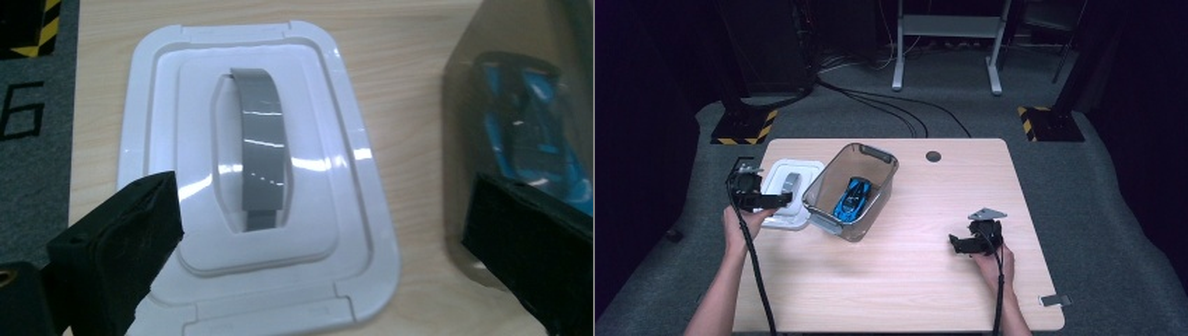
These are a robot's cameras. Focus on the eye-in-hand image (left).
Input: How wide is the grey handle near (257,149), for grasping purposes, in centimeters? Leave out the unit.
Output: 2.4
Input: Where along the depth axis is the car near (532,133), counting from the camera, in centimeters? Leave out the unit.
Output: 17.5
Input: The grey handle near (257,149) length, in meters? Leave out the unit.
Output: 0.103
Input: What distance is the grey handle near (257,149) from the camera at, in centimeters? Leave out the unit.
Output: 17.1
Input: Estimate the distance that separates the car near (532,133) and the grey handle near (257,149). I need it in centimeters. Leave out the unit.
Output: 15.9
